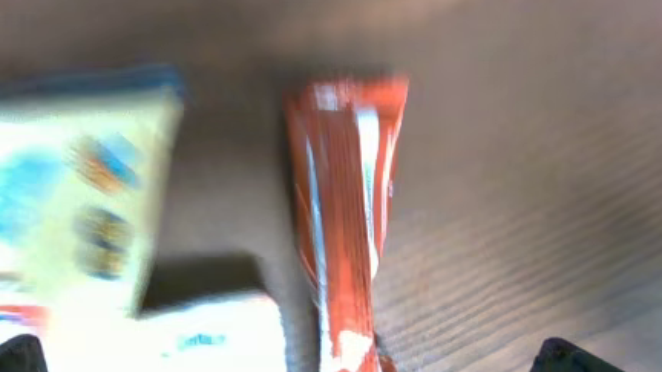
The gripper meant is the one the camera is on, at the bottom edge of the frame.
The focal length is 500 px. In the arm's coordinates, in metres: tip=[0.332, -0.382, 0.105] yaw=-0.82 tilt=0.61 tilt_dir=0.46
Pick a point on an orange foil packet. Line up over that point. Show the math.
Orange foil packet: pixel (345, 112)
Where the gripper would land: (237, 315)
Gap right in the picture ≈ 0.043 m
Gap up in the picture ≈ 0.078 m
Picture right, in the arm's axes = (cos(yaw), sin(yaw)) = (cos(-0.82), sin(-0.82)) = (0.682, -0.731)
Picture up, in the arm's axes = (-sin(yaw), cos(yaw)) = (0.731, 0.682)
Move = gap right × picture right + gap up × picture up = 0.043 × (0.682, -0.731) + 0.078 × (0.731, 0.682) = (0.086, 0.022) m
New position = tip + move = (0.332, -0.382) + (0.086, 0.022) = (0.418, -0.360) m
Distance to move = √(0.086² + 0.022²) = 0.089 m
Lined up before the move (within 0.02 m)? 0.089 ≥ 0.02, so no
